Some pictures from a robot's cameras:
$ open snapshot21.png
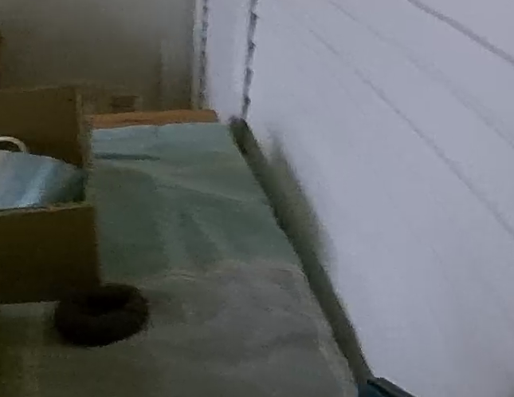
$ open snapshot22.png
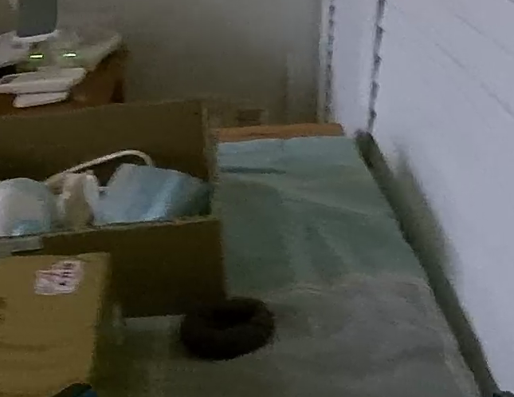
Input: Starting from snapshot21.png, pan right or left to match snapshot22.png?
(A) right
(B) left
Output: (B) left
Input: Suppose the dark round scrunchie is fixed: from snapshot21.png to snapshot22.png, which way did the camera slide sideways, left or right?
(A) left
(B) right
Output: (A) left
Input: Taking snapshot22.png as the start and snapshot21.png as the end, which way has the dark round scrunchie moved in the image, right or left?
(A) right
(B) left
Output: (B) left
